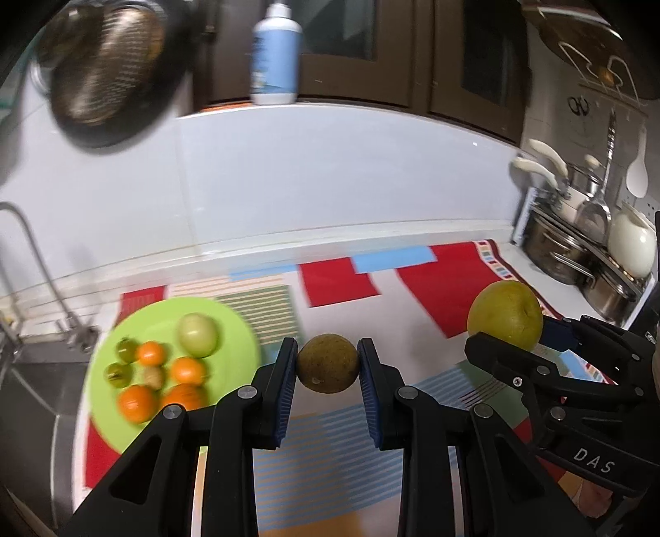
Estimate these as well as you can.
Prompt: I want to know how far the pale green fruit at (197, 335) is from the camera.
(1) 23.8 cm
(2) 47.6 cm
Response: 1

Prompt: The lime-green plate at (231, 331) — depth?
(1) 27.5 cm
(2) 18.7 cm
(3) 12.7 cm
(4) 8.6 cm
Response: 1

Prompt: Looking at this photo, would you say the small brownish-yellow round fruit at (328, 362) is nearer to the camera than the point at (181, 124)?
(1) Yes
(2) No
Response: 1

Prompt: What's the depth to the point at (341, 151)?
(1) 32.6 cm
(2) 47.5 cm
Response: 1

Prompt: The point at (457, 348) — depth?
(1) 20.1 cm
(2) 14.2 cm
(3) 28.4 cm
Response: 3

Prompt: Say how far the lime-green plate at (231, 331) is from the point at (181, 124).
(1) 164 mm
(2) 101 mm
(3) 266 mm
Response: 3

